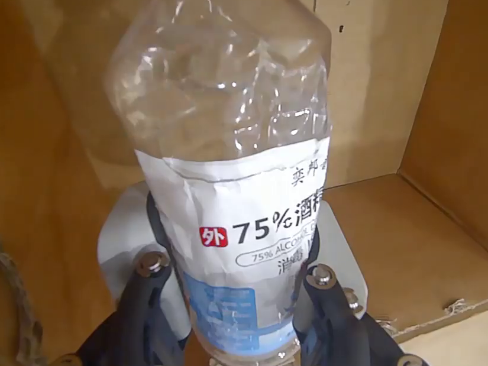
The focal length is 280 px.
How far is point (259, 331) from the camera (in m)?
0.109
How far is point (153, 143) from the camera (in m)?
0.069
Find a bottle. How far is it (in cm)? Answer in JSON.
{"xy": [233, 128], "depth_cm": 6.6}
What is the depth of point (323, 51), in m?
0.070
